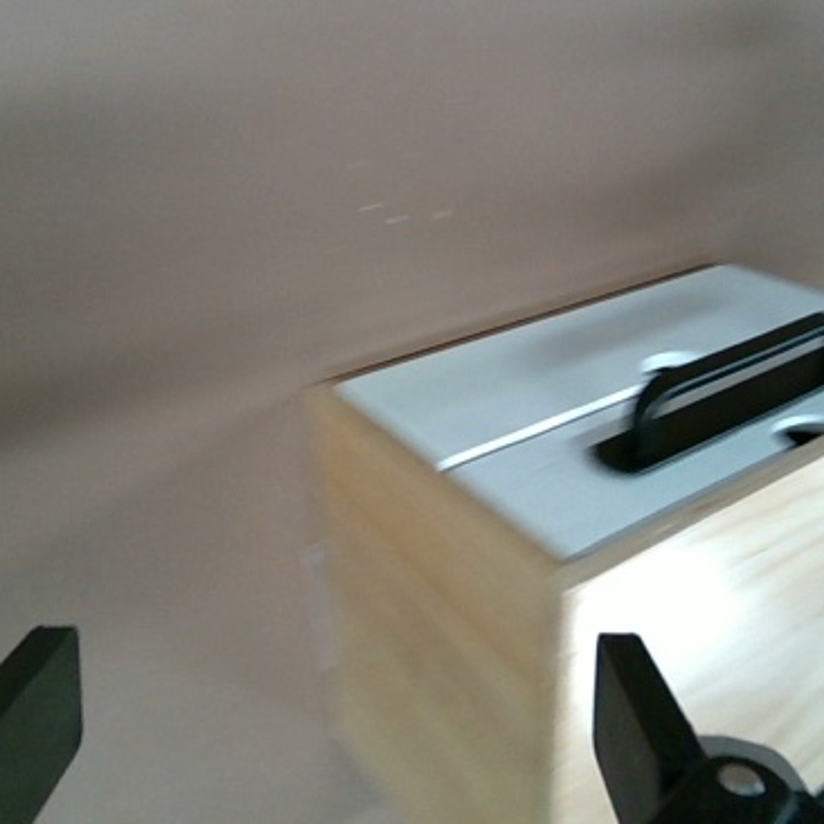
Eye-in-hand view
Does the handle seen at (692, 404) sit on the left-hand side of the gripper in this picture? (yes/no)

No.

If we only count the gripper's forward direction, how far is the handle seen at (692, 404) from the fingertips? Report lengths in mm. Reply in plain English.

The forward distance from the fingertips along the approach axis to the handle seen at (692, 404) is 240 mm.

